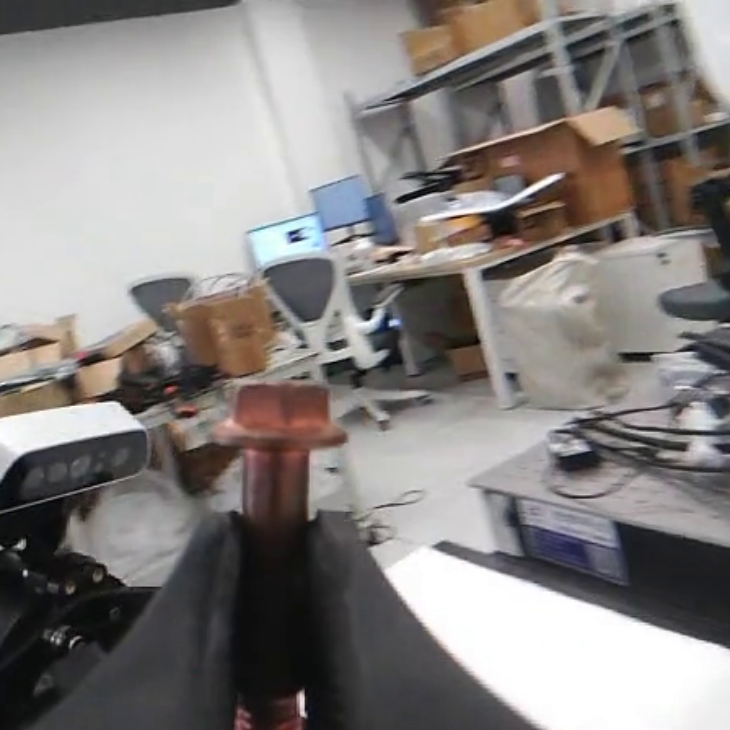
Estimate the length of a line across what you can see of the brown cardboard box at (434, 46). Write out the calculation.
True span: about 24.8 cm
Edges: (407, 55), (454, 41)
Span in pixels = sqrt((454 - 407)^2 + (55 - 41)^2) = 49 px
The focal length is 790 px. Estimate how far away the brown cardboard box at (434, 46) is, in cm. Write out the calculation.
Distance from the camera = focal length * true span / span in pixels = 790 * 24.8 / 49 = 399.8 cm
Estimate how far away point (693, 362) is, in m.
0.96
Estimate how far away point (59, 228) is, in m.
3.73
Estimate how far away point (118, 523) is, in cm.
258.1
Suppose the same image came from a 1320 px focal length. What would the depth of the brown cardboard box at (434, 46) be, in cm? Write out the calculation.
Distance from the camera = focal length * true span / span in pixels = 1320 * 24.8 / 49 = 668.1 cm
